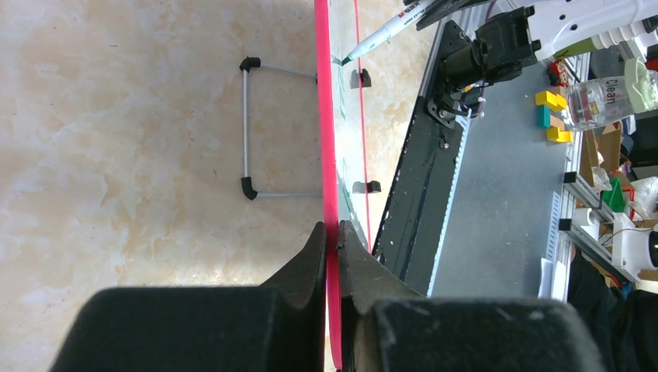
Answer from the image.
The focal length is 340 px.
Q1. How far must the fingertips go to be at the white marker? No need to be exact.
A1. The white marker is 14 cm away.

